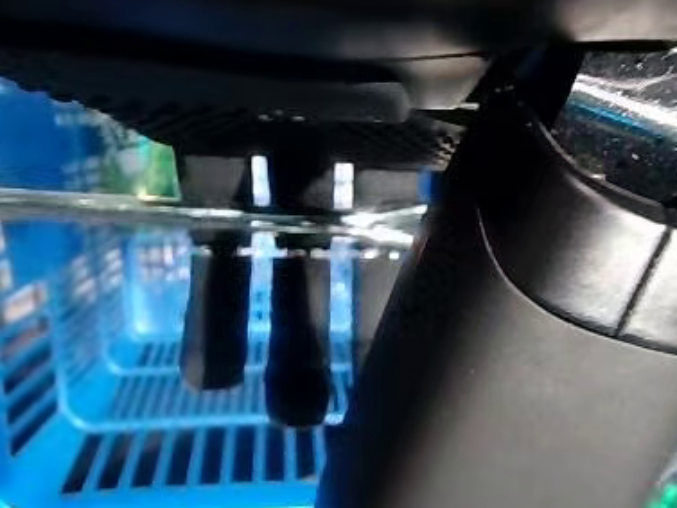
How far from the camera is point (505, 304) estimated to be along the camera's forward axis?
0.146 feet

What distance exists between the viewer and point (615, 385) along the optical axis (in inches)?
1.77

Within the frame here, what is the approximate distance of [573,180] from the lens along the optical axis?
0.136 feet

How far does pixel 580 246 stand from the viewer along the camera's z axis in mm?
42

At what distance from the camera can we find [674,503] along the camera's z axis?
404 mm

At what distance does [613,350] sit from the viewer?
0.145ft

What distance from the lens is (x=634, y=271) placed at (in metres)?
0.042

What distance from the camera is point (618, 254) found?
41 mm

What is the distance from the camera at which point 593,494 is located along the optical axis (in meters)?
0.048
